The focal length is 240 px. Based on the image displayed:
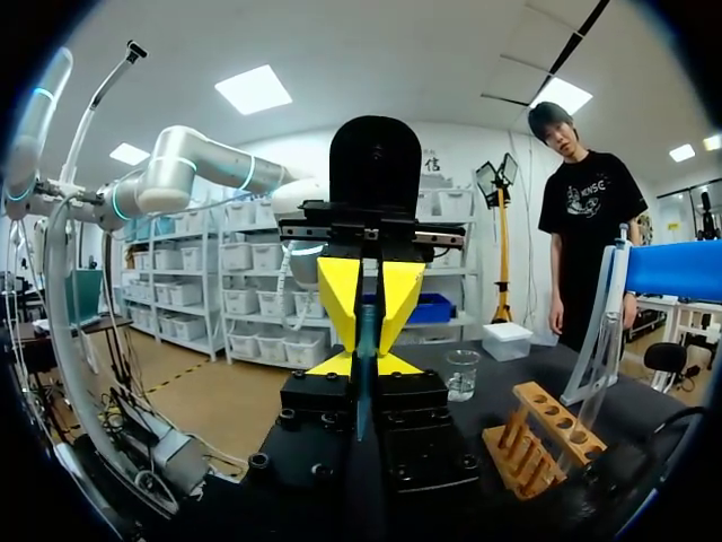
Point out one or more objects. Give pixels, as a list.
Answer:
- beaker (460, 375)

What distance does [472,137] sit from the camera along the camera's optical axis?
2.29m

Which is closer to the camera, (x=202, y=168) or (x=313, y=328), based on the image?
(x=202, y=168)

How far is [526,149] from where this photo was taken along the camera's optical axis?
2.21 meters

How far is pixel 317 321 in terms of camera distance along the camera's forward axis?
6.299 feet

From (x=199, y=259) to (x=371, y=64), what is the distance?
2481 millimetres

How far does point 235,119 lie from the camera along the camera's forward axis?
2.05 m

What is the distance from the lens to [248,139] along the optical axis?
254.1cm

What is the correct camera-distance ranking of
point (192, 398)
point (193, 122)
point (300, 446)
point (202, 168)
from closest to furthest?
point (300, 446) < point (202, 168) < point (192, 398) < point (193, 122)

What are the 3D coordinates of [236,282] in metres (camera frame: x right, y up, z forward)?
(-1.510, -0.221, 2.482)

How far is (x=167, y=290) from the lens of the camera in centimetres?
210.6

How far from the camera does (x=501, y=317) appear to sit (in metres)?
1.64

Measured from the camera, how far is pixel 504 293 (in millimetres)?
1653

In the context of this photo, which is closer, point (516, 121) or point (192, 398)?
point (192, 398)

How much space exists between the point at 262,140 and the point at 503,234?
292.0 cm

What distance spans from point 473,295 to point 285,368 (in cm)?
196.1

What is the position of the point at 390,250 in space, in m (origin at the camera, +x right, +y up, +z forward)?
(0.015, 0.008, 0.140)

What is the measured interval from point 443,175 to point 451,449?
260.1 centimetres
